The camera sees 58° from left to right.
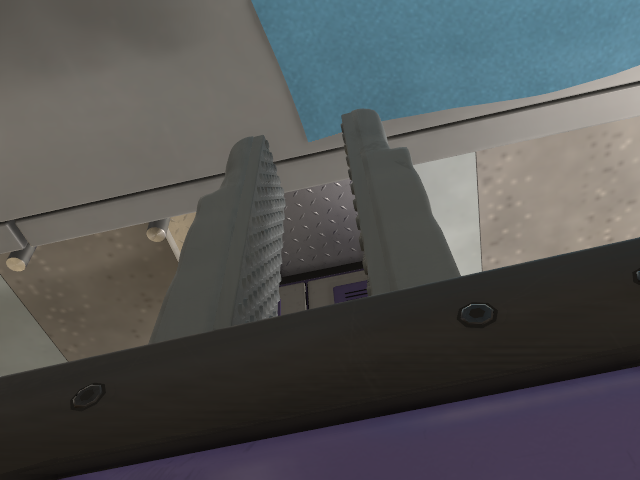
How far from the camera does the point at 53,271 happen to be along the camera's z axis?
144.5 centimetres

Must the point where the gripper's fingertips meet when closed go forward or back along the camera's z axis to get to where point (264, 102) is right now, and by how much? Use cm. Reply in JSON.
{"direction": "forward", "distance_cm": 6.8}

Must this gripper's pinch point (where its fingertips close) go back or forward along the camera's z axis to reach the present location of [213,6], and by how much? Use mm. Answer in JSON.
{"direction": "forward", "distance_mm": 42}

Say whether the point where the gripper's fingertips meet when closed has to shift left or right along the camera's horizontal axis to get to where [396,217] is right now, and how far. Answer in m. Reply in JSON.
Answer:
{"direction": "right", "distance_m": 0.018}

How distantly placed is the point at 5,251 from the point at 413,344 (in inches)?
11.39

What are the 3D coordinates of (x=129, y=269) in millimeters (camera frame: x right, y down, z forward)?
(-484, 75, 1454)

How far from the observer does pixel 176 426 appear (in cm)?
6.6

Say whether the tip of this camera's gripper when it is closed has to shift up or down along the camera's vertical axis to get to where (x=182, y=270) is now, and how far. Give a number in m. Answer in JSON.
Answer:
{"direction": "down", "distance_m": 0.033}

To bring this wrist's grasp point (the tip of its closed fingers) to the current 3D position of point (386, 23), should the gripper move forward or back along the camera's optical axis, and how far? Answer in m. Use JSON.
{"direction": "forward", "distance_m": 0.049}

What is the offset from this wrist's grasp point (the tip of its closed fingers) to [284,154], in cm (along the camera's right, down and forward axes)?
(-1.4, -1.4, 8.5)

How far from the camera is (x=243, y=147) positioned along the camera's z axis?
171mm

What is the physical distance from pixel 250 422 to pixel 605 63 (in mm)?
246

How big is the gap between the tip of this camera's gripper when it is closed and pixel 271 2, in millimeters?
80

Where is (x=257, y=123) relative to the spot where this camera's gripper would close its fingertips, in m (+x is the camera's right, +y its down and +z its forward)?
(-0.026, -0.026, 0.074)

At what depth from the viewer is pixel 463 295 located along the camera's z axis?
72 millimetres

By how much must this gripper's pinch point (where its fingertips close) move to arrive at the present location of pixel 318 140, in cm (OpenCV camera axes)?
(0.2, -2.0, 8.1)

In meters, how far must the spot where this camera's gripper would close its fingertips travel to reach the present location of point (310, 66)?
0.075

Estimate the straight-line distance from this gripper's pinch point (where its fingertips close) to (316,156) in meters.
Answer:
0.090

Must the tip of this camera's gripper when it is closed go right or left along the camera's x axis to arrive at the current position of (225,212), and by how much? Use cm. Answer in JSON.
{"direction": "left", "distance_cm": 2.0}

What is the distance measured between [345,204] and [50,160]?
88.8 cm
